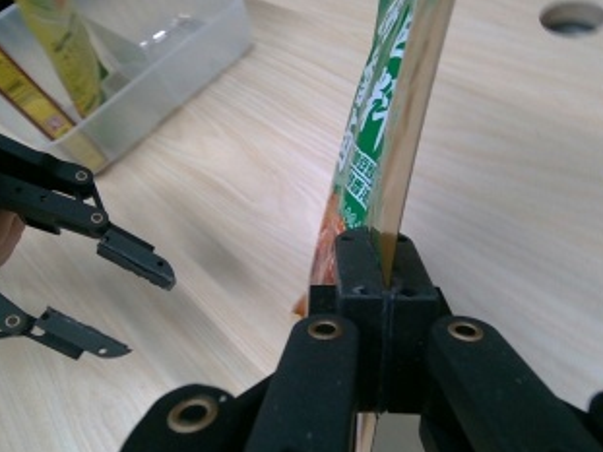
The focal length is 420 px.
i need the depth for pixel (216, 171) about 0.343 m
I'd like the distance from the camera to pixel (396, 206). about 0.087 m
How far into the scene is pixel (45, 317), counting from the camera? about 0.184 m
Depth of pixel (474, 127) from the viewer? about 0.298 m
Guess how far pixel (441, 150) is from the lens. about 0.294 m
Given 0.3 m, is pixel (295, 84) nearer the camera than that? no
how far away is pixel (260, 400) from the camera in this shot about 0.064 m
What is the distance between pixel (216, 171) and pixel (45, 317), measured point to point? about 0.183 m
